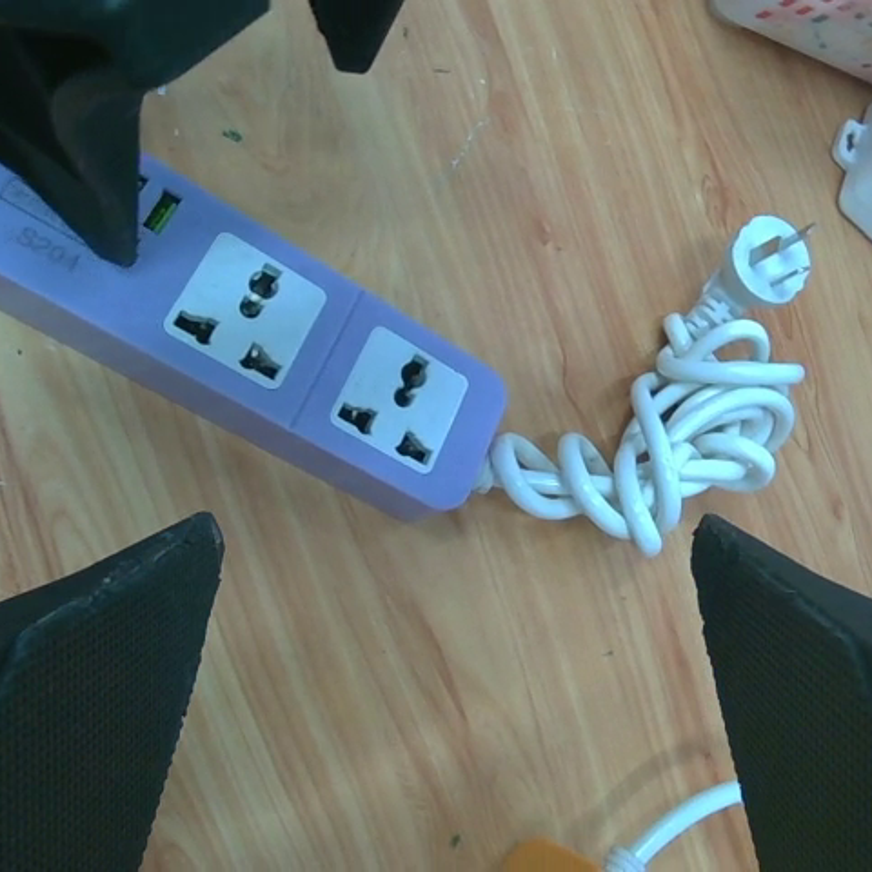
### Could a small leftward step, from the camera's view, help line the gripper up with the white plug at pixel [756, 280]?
No

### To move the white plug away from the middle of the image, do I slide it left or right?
Right

